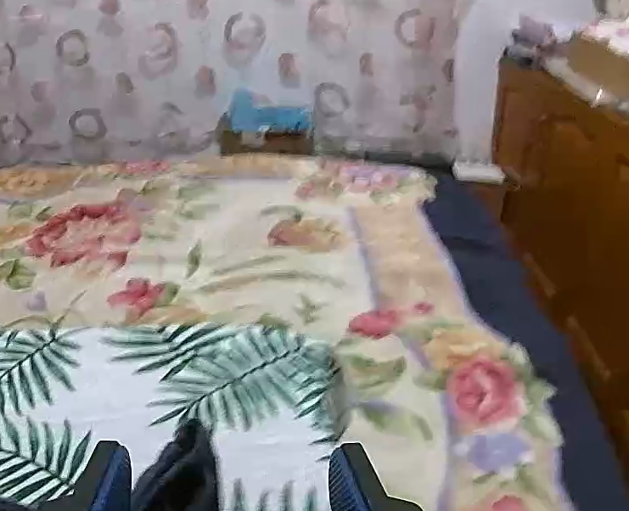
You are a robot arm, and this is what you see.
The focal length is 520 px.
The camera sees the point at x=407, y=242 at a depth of 3.4 ft.
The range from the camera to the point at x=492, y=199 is 6.3 ft.
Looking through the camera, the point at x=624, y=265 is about 4.0 ft away.
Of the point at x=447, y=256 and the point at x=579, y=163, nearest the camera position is the point at x=447, y=256.
